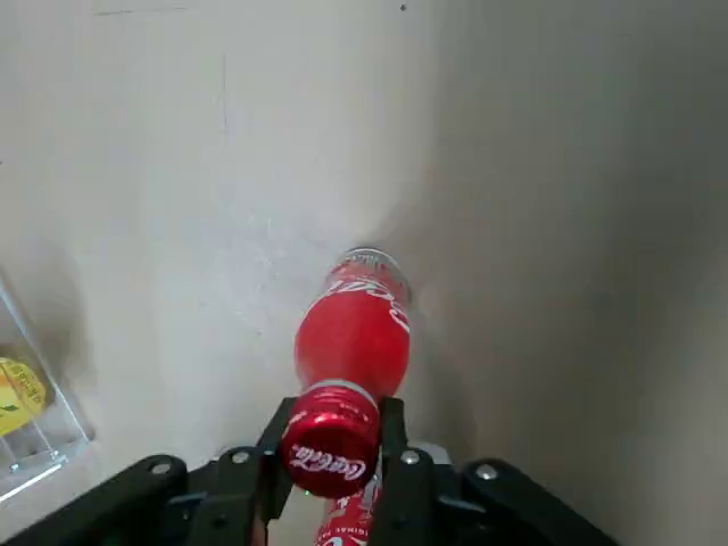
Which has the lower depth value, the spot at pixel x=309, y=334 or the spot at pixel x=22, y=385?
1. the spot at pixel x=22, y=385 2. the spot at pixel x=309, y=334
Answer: 2
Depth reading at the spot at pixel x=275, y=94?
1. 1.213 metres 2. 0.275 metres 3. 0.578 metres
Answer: 2
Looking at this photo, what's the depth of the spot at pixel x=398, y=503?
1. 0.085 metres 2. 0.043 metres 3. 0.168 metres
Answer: 1
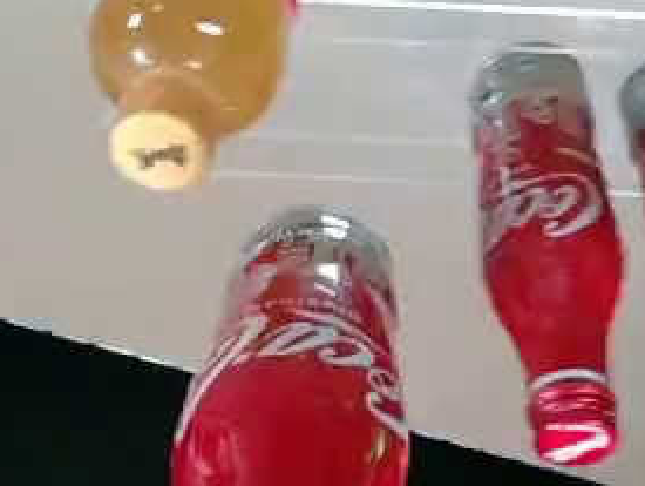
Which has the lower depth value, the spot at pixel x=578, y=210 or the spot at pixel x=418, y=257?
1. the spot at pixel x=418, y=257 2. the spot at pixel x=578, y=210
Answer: 2
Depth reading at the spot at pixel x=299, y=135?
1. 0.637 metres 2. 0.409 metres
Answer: 1
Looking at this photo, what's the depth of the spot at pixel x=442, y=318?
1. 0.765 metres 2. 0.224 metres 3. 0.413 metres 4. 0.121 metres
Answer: 1
